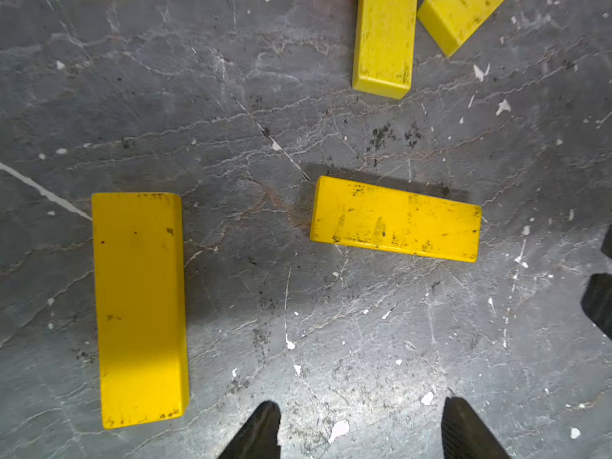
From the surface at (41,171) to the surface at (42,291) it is 5 centimeters.
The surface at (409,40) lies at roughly 16 centimeters from the camera.
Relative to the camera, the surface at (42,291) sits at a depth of 16 centimeters.
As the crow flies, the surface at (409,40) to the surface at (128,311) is 18 centimeters.
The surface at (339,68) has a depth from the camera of 18 centimeters.
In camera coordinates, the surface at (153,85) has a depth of 17 centimeters.
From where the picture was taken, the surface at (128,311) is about 15 centimeters away.
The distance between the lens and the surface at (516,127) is 18 centimeters.
